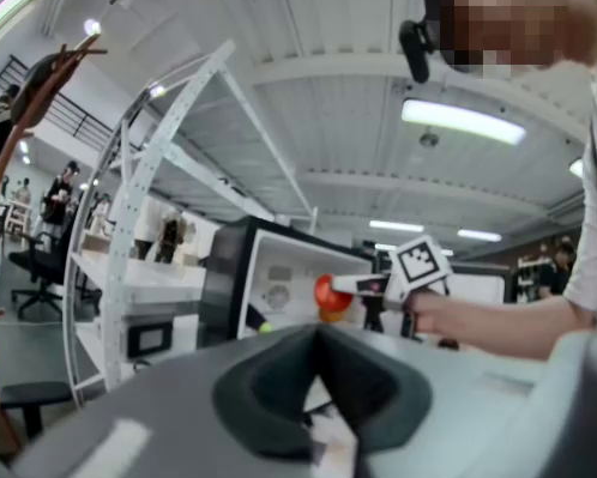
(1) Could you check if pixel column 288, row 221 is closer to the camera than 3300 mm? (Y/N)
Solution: Y.
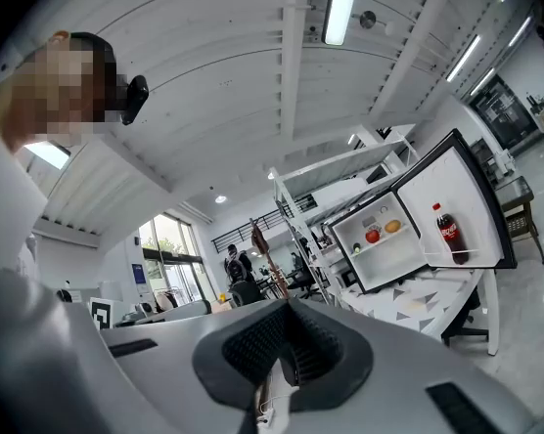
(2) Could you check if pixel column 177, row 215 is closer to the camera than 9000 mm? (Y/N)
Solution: Y.
